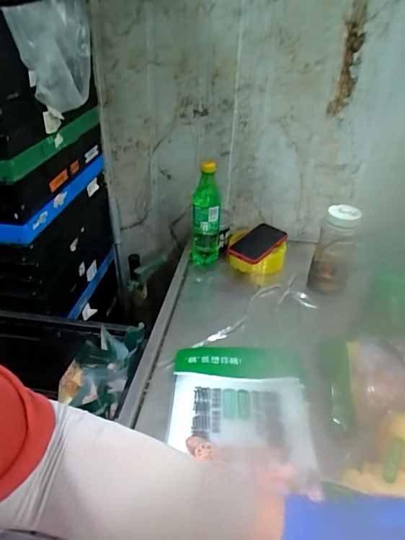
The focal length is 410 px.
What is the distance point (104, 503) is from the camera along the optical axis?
0.306 m

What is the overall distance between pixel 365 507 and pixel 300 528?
0.052 metres

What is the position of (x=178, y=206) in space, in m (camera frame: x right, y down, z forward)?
(-0.065, -0.171, 1.092)

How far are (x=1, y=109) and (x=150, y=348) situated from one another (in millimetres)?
448

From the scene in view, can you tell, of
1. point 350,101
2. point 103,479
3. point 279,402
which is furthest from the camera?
point 350,101

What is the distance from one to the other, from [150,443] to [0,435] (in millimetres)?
117

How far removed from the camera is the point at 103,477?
0.312m

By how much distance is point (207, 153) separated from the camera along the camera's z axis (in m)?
1.003

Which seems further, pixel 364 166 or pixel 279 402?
pixel 364 166

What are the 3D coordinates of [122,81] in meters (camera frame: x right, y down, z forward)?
(-0.176, -0.413, 0.896)

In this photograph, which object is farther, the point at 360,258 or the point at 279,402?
the point at 360,258

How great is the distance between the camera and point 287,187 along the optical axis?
3.313 ft

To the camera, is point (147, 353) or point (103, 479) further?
point (147, 353)

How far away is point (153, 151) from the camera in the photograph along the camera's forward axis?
3.326 feet

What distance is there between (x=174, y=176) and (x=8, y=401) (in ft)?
2.730

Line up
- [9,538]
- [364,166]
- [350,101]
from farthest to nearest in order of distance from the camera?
[364,166], [350,101], [9,538]

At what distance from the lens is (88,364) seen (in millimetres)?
718

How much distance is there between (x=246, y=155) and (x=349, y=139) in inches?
9.20

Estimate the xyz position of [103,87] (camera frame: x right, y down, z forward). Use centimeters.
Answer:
(-22.4, -41.4, 92.5)

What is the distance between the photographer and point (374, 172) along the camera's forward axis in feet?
3.114

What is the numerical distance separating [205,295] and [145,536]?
587mm

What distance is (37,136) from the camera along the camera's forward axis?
27.76 inches

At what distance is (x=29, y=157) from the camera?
68.3 centimetres
